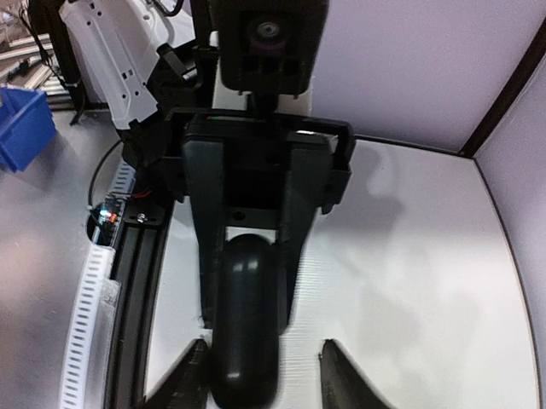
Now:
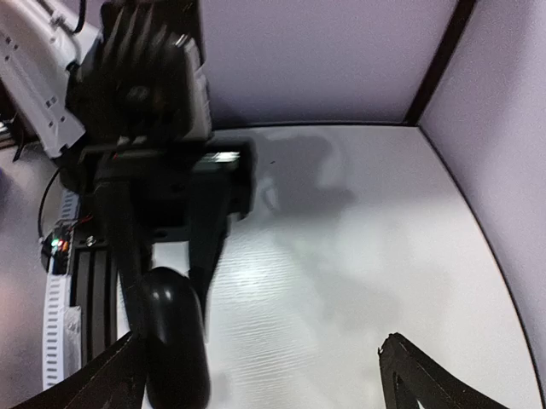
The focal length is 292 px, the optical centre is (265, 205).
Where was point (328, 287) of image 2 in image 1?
[368, 304]
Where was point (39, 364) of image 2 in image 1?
[66, 328]
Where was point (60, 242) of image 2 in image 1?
[109, 213]
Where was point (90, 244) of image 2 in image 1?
[140, 220]
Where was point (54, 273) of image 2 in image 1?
[98, 243]
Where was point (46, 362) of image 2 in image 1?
[74, 329]
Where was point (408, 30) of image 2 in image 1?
[480, 63]
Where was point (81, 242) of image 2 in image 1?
[131, 217]
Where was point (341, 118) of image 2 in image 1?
[402, 139]
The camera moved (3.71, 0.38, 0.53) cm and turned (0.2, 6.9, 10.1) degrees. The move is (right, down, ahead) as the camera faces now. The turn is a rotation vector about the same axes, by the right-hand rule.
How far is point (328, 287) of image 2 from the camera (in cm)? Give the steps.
In image 1: (368, 304)
Lens distortion: too large to triangulate
Depth by eye ≈ 42.6 cm
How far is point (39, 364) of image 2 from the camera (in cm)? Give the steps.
In image 1: (66, 328)
Lens distortion: too large to triangulate
Depth by eye ≈ 29.5 cm
